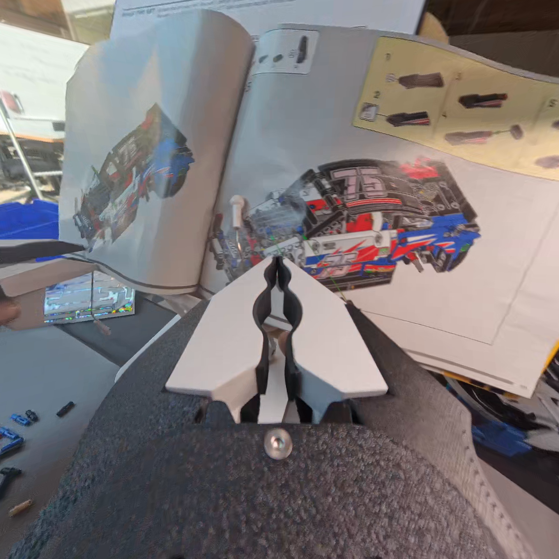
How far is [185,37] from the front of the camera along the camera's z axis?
0.527 feet

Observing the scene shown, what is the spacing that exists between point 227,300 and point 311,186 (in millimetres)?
101

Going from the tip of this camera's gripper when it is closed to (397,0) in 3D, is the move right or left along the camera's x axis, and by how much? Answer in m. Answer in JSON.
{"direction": "right", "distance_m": 0.072}

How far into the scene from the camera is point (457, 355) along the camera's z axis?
158 mm

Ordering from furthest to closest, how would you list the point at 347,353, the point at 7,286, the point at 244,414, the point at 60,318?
the point at 60,318 > the point at 244,414 > the point at 7,286 > the point at 347,353

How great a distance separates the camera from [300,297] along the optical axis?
99mm

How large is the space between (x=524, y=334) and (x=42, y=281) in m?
0.358

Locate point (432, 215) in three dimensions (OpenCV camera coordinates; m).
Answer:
(0.097, -0.041, 0.150)

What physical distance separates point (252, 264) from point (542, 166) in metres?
0.188

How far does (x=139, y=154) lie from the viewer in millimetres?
179

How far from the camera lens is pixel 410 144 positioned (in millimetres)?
145

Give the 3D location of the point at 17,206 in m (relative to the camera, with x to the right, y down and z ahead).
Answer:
(-0.633, -0.176, 0.565)

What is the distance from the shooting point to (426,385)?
65 millimetres

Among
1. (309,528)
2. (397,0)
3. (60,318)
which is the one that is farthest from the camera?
(60,318)

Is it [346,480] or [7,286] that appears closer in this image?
[346,480]

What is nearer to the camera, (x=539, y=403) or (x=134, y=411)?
(x=134, y=411)

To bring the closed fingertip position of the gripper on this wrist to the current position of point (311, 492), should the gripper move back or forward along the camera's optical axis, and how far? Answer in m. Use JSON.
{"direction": "back", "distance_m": 0.110}

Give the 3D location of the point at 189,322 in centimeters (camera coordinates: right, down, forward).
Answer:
(-3.3, 1.6, 8.6)

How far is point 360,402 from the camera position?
6.1 cm

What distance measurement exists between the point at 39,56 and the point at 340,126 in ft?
10.383

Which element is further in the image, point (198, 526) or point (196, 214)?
point (196, 214)

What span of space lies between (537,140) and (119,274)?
292 mm

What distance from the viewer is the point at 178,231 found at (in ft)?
0.569

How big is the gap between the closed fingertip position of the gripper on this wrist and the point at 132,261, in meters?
0.111

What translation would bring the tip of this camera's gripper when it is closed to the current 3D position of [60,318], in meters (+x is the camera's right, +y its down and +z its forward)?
(-0.357, 0.077, 0.229)

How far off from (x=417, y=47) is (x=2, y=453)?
0.479 m

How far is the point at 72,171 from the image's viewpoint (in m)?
0.248
